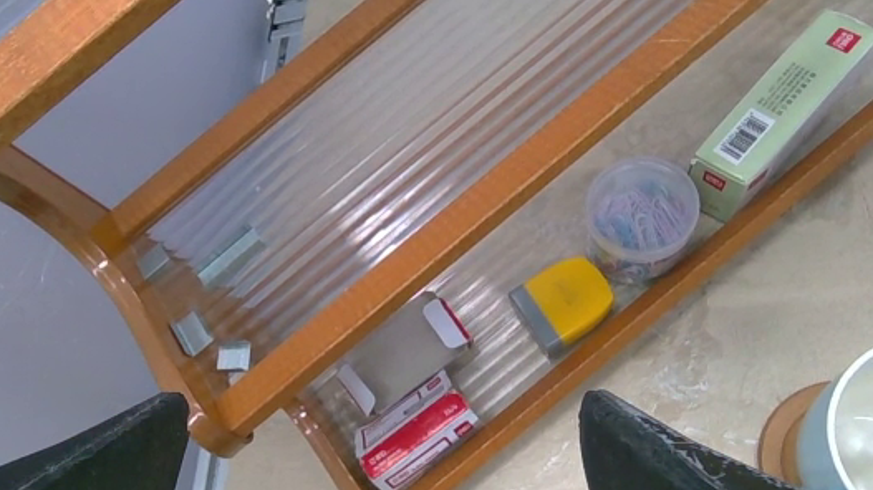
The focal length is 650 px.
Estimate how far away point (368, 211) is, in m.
0.285
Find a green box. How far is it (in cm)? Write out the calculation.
Pixel: (746, 151)
Edges: (752, 88), (805, 135)
Span in the image = √((805 − 752)² + (135 − 88)²) = 71 px
Physical span ≈ 3.8 cm
Distance from the camera = focal length × physical span / span in the image = 650 × 3.8 / 71 = 34.8 cm
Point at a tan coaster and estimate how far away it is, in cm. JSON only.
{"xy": [776, 457], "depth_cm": 33.1}
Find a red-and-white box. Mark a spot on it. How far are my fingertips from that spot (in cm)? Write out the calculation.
Where the fingertips would meet: pixel (381, 405), depth ≈ 14.8 cm
Red-and-white box: pixel (433, 419), depth ≈ 35.8 cm
Ahead = object depth − fingertip depth = 35.8 − 14.8 = 21.0 cm
Right of the fingertips ≈ 1.7 cm
Down from the fingertips ≈ 4.3 cm
Distance = √(ahead² + right² + down²) = √(21.0² + 1.7² + 4.3²) = 21.5 cm
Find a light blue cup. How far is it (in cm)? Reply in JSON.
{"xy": [867, 447], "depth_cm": 31.4}
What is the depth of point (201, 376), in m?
0.272
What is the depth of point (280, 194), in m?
0.302
